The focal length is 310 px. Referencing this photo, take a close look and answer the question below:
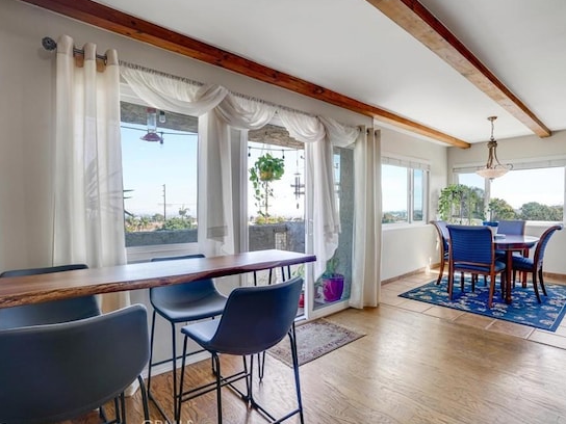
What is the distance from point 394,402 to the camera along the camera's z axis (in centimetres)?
196

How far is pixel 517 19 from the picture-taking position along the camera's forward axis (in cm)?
209

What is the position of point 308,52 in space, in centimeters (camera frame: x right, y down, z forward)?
(20, -128, 251)

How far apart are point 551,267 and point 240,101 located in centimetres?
578

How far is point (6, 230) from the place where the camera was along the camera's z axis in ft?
5.72

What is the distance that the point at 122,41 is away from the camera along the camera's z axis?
6.91ft

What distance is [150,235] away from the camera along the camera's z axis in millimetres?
2324

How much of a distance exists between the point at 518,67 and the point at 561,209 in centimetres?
368

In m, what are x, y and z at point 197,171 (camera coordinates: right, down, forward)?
(-0.70, -0.32, 2.52)

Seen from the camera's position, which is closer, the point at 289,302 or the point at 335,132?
the point at 289,302

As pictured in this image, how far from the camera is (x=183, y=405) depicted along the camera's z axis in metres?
1.95

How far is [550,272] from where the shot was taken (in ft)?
17.2

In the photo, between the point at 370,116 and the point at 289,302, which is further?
the point at 370,116

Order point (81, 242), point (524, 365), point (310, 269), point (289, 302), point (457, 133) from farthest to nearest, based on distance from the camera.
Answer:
point (457, 133) > point (310, 269) > point (524, 365) > point (81, 242) > point (289, 302)

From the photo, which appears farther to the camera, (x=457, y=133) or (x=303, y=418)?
(x=457, y=133)

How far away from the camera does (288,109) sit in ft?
9.87

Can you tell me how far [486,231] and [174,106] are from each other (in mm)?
3578

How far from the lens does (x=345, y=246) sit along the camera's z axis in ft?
12.6

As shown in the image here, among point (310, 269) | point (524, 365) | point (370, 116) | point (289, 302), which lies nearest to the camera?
point (289, 302)

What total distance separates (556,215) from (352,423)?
219 inches

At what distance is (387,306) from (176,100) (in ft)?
10.7

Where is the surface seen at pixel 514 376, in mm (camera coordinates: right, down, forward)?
(1659, 1183, 2240)

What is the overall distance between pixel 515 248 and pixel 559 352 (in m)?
1.44
